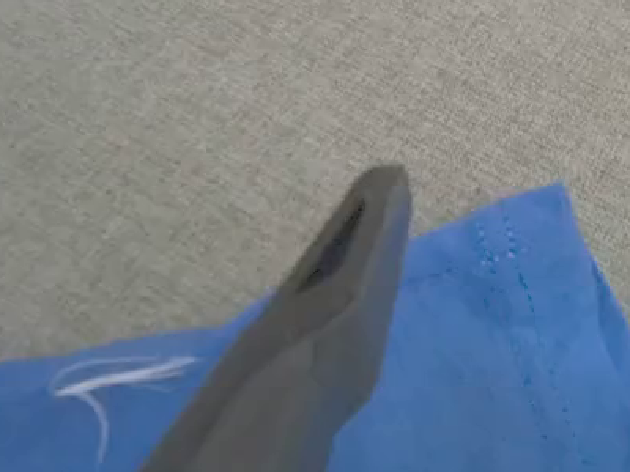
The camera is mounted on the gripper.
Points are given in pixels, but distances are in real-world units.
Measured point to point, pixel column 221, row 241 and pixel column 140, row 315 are 2.1 cm apart.
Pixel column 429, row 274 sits 16.2 cm from the camera.
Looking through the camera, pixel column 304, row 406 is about 7.9 cm away.
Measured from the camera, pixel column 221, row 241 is 17.7 cm away.
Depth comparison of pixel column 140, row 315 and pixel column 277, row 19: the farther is pixel column 277, row 19.
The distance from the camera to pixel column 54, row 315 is 17.7 cm.
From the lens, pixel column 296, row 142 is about 18.4 cm away.
